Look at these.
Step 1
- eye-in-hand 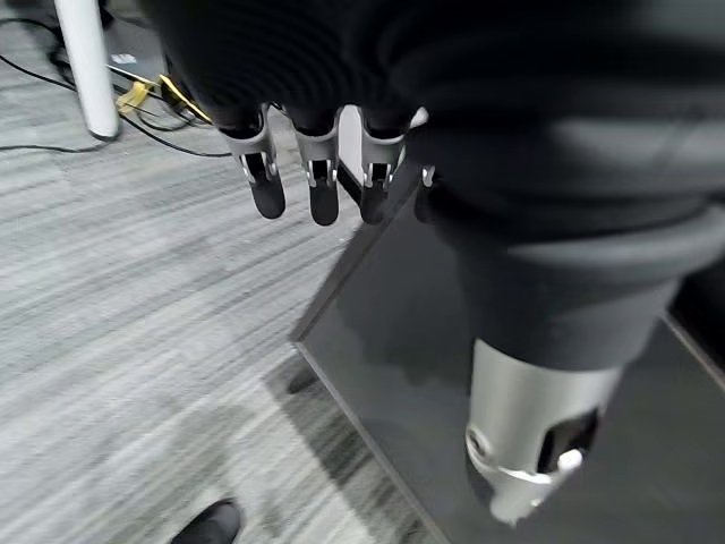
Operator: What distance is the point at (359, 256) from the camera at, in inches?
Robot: approx. 13.6 inches
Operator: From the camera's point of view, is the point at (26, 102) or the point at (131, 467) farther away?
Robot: the point at (26, 102)
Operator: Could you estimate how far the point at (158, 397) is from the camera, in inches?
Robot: approx. 23.1 inches
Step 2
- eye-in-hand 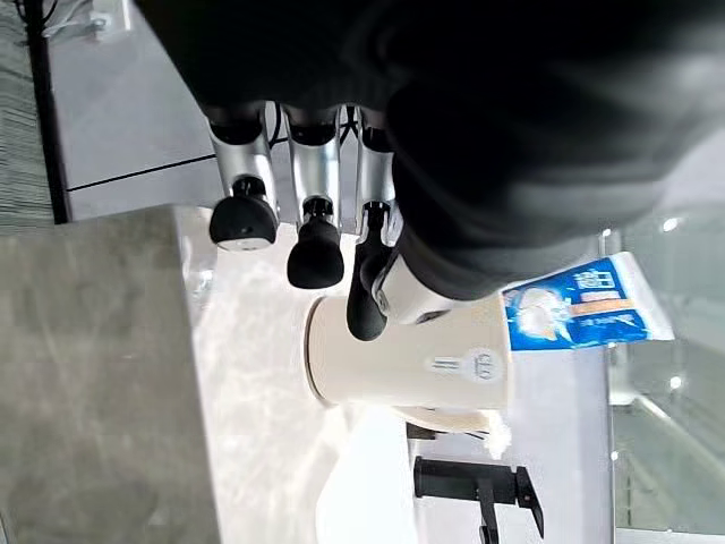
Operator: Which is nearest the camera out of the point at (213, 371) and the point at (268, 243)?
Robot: the point at (268, 243)
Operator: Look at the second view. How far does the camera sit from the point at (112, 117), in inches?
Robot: approx. 28.4 inches
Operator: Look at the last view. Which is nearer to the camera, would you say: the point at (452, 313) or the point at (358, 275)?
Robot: the point at (358, 275)
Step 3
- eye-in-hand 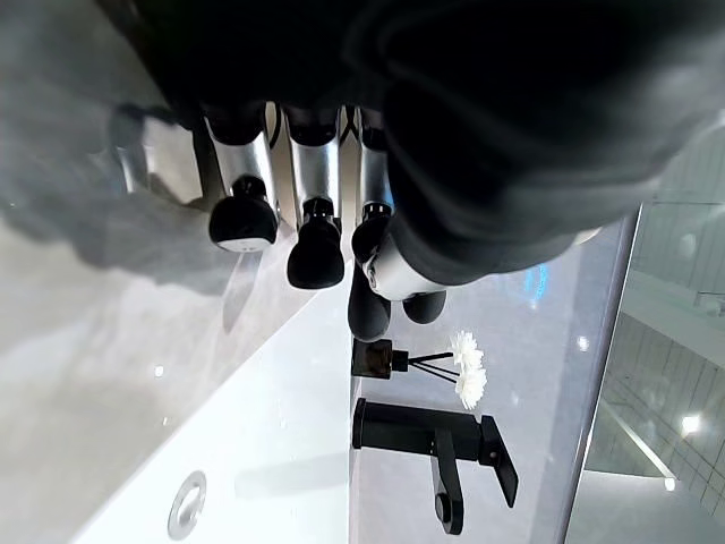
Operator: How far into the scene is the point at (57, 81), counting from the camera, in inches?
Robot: approx. 2.8 inches
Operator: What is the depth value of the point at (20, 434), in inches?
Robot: approx. 2.7 inches
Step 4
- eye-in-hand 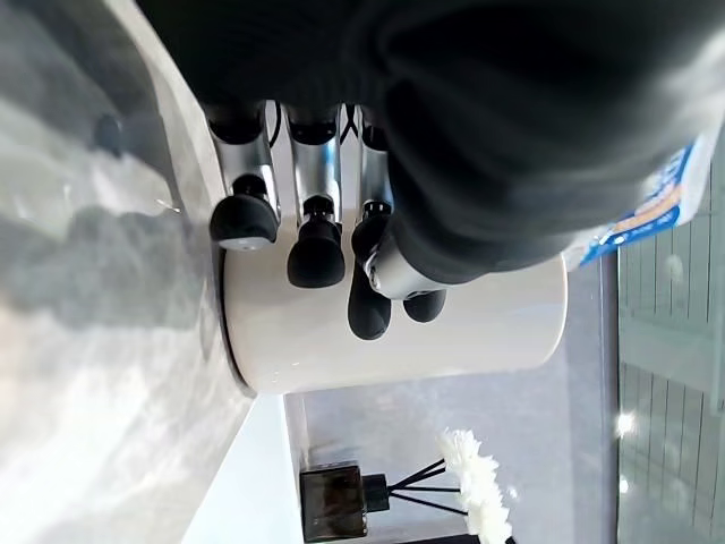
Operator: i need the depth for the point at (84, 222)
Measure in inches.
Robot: approx. 2.9 inches
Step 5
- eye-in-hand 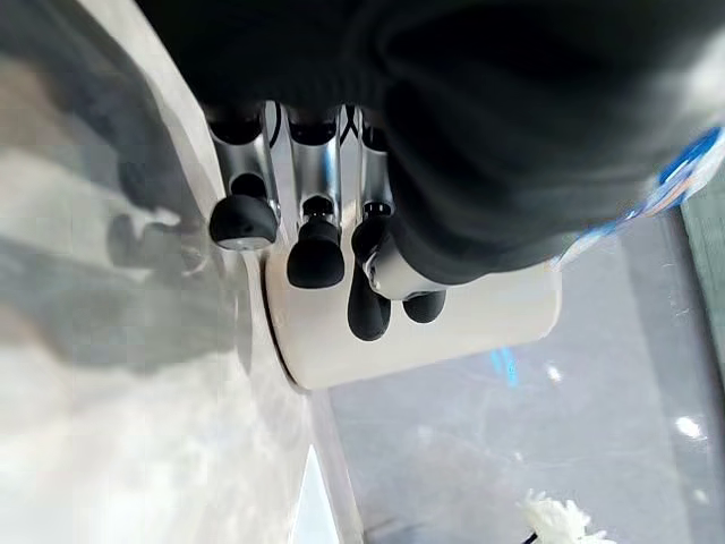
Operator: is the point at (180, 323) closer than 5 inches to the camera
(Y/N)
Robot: Y
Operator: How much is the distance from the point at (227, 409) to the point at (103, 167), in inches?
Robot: approx. 2.9 inches
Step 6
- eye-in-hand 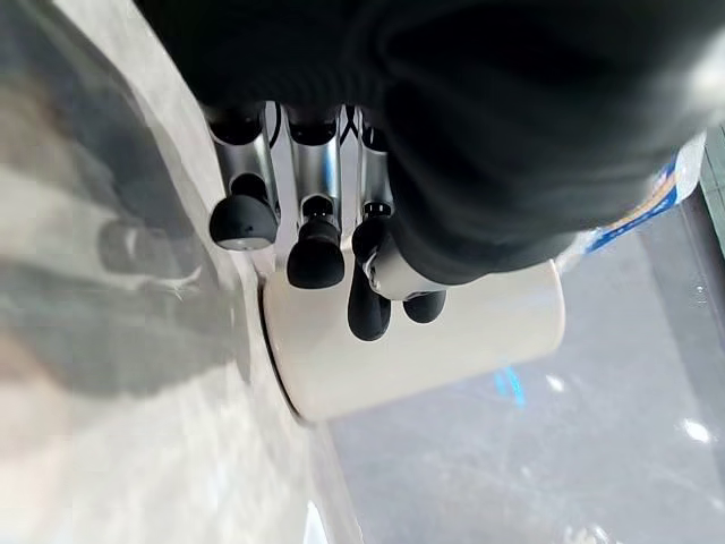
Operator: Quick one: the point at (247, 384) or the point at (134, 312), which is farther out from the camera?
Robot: the point at (247, 384)
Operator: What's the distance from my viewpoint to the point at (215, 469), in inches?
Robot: approx. 3.5 inches
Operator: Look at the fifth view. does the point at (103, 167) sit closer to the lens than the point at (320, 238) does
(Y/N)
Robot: Y
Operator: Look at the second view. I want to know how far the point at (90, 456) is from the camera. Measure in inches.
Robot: approx. 8.1 inches
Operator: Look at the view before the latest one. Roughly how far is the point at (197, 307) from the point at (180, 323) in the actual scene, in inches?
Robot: approx. 0.5 inches
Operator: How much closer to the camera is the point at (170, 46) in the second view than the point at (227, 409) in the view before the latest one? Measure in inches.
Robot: 1.5 inches
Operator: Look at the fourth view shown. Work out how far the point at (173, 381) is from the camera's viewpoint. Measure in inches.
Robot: approx. 4.1 inches
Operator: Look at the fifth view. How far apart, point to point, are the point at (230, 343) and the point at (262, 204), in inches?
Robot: approx. 1.9 inches
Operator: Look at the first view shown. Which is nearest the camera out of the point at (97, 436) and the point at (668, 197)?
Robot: the point at (668, 197)
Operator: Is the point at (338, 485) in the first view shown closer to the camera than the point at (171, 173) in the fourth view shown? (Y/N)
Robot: N
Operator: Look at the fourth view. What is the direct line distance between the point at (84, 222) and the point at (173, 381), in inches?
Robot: approx. 2.1 inches
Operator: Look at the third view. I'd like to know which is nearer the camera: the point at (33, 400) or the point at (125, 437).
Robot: the point at (33, 400)
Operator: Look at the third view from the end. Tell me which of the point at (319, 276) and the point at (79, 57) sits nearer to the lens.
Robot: the point at (79, 57)
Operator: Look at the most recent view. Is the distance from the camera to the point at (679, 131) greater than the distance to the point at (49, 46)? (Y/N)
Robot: N
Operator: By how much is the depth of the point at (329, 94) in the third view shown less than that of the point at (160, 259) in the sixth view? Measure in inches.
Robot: 1.1 inches
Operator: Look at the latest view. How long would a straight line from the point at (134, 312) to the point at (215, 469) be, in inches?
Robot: approx. 1.7 inches
